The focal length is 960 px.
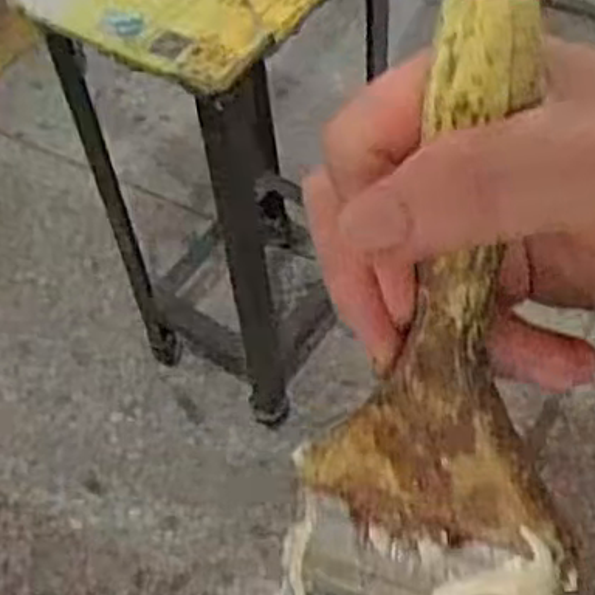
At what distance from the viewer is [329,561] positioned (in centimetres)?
23.9

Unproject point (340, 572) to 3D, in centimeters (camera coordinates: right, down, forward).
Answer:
(1.1, 6.9, 23.7)

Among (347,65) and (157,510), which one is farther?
(347,65)

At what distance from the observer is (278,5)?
2.397 ft

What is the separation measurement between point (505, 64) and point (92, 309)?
1.090 metres

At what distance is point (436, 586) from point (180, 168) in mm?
1196

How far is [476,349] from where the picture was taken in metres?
0.214

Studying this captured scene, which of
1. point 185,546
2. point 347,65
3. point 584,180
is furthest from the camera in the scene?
point 347,65

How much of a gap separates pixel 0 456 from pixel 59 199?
36.6 cm

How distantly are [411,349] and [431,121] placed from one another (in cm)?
5.2

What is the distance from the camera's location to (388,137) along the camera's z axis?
21.6cm

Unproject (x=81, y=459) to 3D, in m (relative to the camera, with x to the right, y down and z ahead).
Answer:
(-0.245, 0.186, 1.114)

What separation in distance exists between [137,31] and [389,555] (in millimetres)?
570

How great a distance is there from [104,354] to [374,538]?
39.65 inches

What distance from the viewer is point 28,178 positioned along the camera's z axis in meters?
1.347

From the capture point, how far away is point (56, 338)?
47.82 inches

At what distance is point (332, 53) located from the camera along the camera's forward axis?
1410 mm

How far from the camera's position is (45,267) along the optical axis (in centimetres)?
127.3

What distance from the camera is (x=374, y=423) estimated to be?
0.227 meters

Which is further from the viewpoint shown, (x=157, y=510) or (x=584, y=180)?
(x=157, y=510)

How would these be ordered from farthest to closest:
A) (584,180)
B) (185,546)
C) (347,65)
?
(347,65) → (185,546) → (584,180)

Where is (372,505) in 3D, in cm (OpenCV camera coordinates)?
(1.8, 5.0, 22.9)
